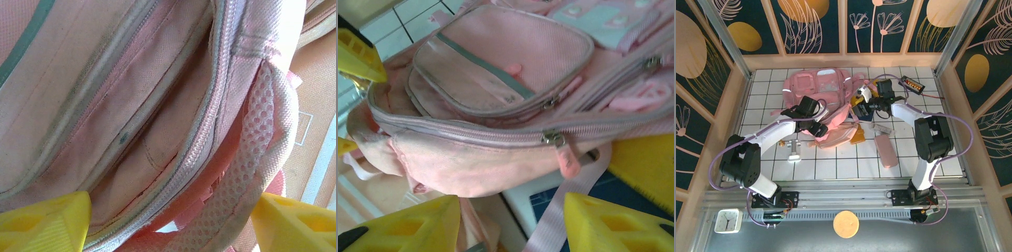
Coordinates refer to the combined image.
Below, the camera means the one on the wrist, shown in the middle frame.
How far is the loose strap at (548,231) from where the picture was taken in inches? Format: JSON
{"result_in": 6.9}
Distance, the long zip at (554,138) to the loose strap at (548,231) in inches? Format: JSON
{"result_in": 3.7}
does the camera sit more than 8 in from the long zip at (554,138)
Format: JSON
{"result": false}
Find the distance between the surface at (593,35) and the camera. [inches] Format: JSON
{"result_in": 8.3}
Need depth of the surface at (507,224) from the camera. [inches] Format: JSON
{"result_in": 7.9}
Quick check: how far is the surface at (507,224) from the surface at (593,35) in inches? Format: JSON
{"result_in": 8.2}
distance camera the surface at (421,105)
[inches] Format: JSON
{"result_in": 8.2}
